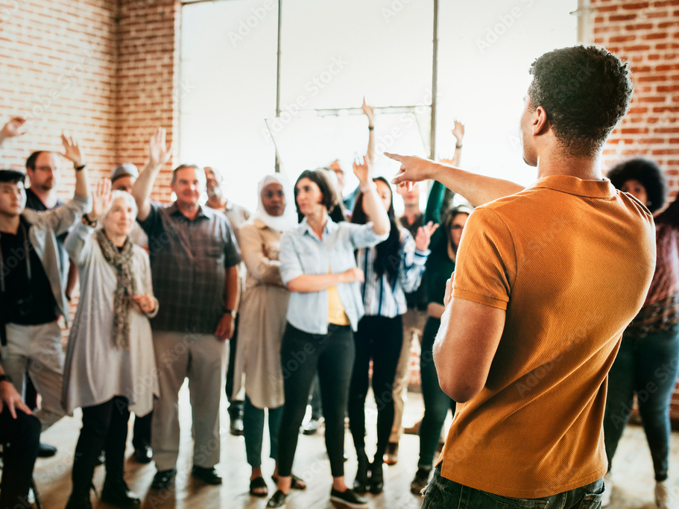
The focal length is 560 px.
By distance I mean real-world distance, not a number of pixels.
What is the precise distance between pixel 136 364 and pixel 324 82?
3.20 m

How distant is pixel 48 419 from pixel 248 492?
1095mm

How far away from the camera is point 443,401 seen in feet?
10.0

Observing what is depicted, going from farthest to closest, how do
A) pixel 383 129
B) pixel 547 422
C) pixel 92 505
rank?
pixel 383 129 > pixel 92 505 > pixel 547 422

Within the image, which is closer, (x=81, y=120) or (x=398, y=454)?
(x=398, y=454)

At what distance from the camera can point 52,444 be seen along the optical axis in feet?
11.4

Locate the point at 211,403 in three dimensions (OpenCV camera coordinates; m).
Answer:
(-0.70, 0.81, 3.08)

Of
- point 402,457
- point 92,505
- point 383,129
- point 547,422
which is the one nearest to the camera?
point 547,422

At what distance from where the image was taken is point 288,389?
271 centimetres

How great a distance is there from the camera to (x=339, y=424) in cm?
279

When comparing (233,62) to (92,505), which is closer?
(92,505)

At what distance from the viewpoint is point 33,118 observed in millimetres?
5161

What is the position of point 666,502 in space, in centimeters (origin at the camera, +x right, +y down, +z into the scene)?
(166, 126, 283)

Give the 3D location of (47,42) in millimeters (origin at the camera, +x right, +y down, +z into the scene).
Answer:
(-2692, -1951, 5238)

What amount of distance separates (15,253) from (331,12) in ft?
11.0

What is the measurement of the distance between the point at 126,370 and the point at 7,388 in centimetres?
56

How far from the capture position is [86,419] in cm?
261

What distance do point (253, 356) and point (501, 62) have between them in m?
2.97

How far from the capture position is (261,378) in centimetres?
300

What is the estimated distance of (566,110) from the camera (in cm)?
94

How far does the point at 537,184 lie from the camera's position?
37.3 inches

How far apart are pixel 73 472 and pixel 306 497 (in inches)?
44.1
